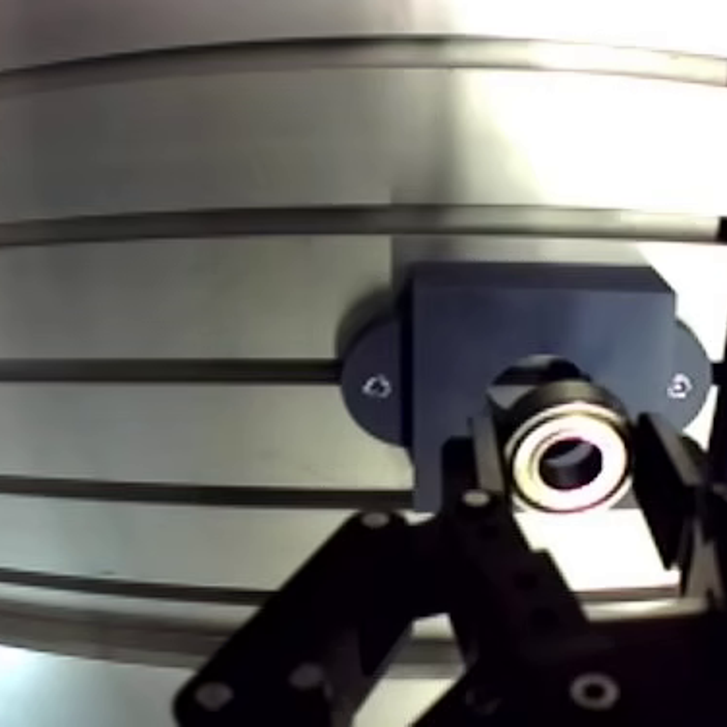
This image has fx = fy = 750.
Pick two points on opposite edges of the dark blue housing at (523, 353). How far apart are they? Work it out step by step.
Real size ≈ 10.3 cm
Edge pixels: (349, 411), (674, 304)
Size in pixels = √((674 - 349)² + (411 - 304)²) = 342 px
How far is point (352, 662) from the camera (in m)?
0.11
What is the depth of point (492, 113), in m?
0.20
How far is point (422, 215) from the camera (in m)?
0.22
